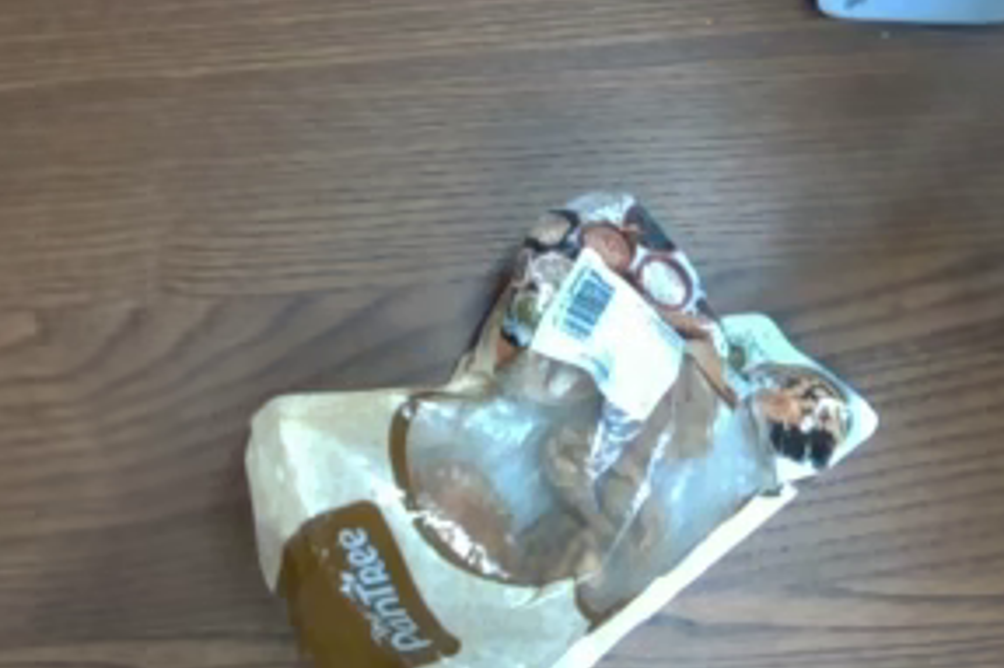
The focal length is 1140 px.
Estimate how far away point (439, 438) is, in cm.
38.7
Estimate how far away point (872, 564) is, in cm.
41.6
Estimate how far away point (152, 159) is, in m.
0.437
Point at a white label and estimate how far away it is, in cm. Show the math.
Position in the image: (603, 334)
Endpoints: (558, 298), (673, 378)
Apparent size = √((673 − 558)² + (378 − 298)²) = 140 px
Actual size ≈ 4.6 cm
Distance = focal length × actual size ÷ apparent size = 1140 × 4.6 ÷ 140 = 37.5 cm
